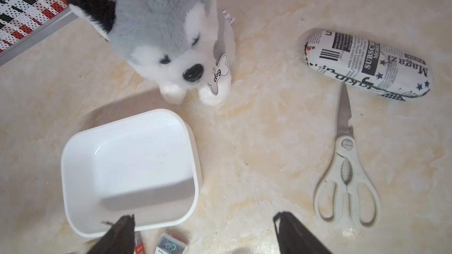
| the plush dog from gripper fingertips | 0.15m |
